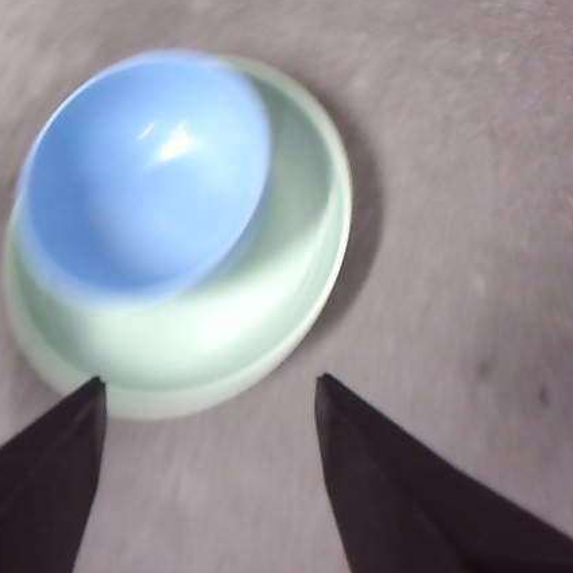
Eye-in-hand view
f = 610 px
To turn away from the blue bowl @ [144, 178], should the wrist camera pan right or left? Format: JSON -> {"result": "right"}
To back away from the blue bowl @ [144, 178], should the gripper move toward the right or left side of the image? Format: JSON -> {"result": "right"}
